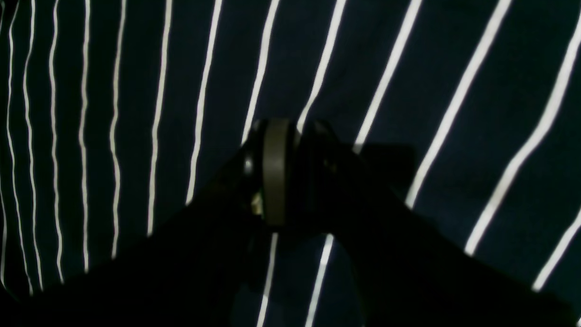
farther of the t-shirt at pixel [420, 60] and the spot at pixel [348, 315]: The spot at pixel [348, 315].
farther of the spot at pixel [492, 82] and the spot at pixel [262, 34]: The spot at pixel [262, 34].
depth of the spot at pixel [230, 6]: 0.111 meters.
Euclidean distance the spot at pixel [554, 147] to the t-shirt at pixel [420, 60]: 0.053 meters.
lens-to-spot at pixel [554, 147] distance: 0.084 meters.
